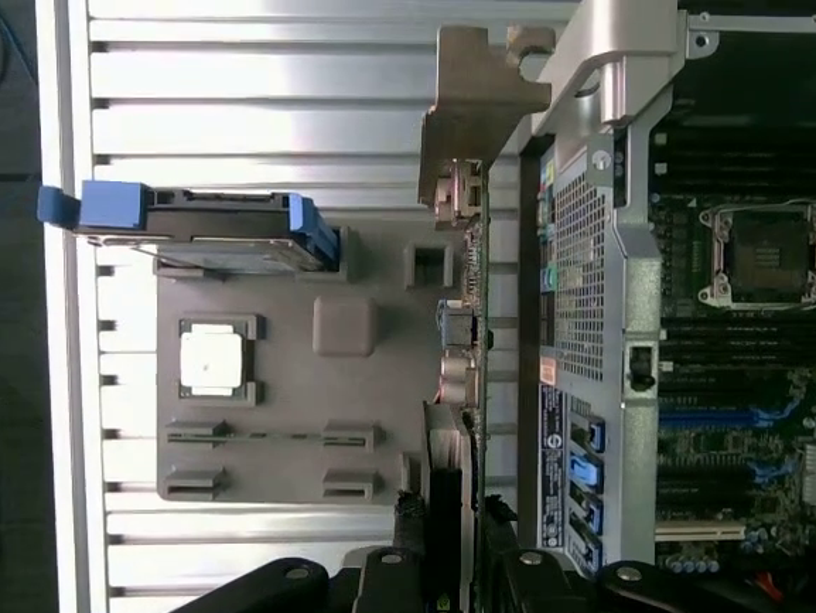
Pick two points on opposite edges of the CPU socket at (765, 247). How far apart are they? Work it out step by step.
True size: about 7.4 cm
Opposite edges: (765, 205), (765, 309)
Apparent size = 309 - 205 = 104 px
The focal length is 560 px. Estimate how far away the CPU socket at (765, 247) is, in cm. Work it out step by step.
Distance = focal length * true size / apparent size = 560 * 7.4 / 104 = 39.8 cm
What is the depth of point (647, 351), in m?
0.248
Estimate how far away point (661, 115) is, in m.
0.259
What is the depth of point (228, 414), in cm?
40.4
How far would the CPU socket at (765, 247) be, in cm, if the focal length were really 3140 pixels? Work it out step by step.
Distance = focal length * true size / apparent size = 3140 * 7.4 / 104 = 223.4 cm
